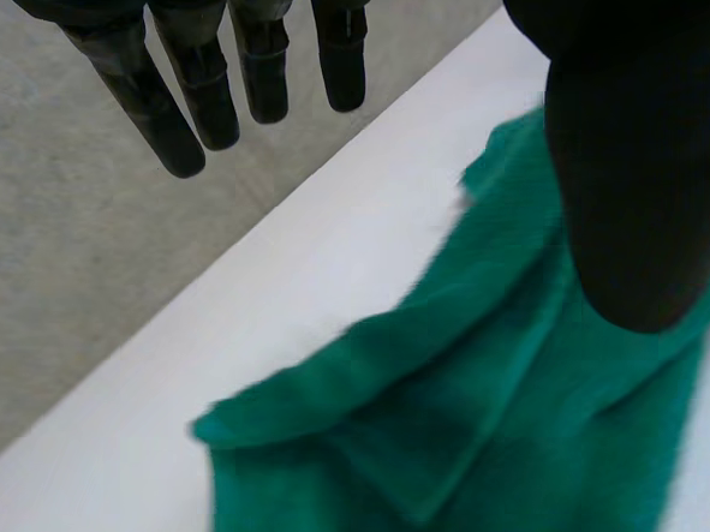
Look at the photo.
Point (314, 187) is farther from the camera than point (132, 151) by 10.1 cm.
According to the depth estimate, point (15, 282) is 51.2 cm from the camera.
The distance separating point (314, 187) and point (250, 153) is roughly 9.7 cm.
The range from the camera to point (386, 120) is 69.0 cm.
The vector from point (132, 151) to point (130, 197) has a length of 5.4 cm.
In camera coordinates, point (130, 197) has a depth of 56.0 cm.
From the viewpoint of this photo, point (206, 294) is 58.0 cm away.
